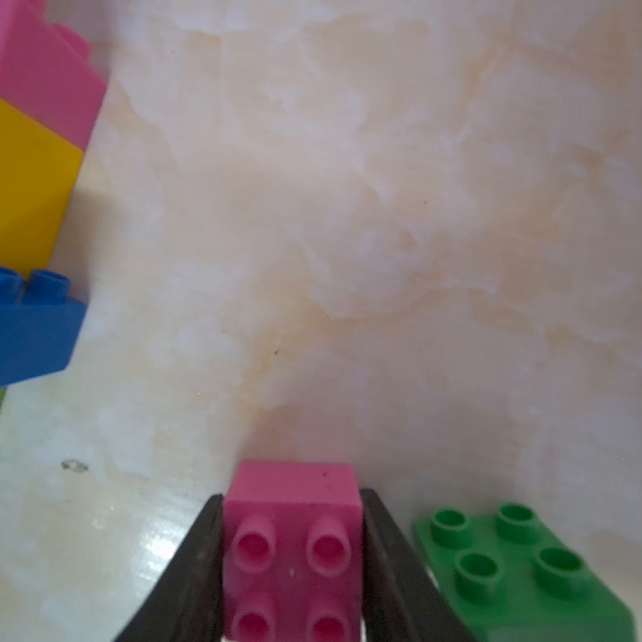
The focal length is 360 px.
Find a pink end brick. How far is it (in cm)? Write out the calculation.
Pixel: (292, 506)
Opposite edges: (224, 551), (361, 551)
Size in the image = 361 - 224 = 137 px
Real size ≈ 3.0 cm
Distance = focal length × real size / size in the image = 360 × 3.0 / 137 = 7.9 cm
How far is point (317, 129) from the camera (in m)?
0.100
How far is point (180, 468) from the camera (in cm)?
10.5
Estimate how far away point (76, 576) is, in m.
0.108
